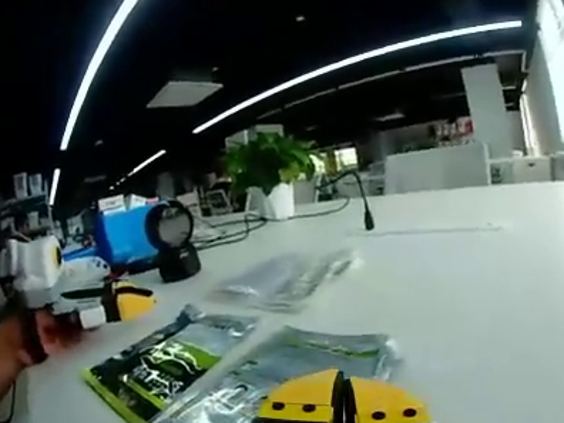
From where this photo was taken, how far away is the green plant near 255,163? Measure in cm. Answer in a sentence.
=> The camera sees the green plant near 255,163 at a depth of 100.1cm.
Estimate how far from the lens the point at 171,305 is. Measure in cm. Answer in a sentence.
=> Relative to the camera, the point at 171,305 sits at a depth of 38.1cm.
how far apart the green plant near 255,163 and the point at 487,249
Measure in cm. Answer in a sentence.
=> A string stretched from the green plant near 255,163 to the point at 487,249 would measure 80.3cm.
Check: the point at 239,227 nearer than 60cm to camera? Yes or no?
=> No.
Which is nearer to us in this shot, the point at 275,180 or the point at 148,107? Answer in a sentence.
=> For the point at 275,180 versus the point at 148,107, closer to the camera is the point at 275,180.
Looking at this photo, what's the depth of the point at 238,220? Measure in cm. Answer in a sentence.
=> Relative to the camera, the point at 238,220 sits at a depth of 126.4cm.
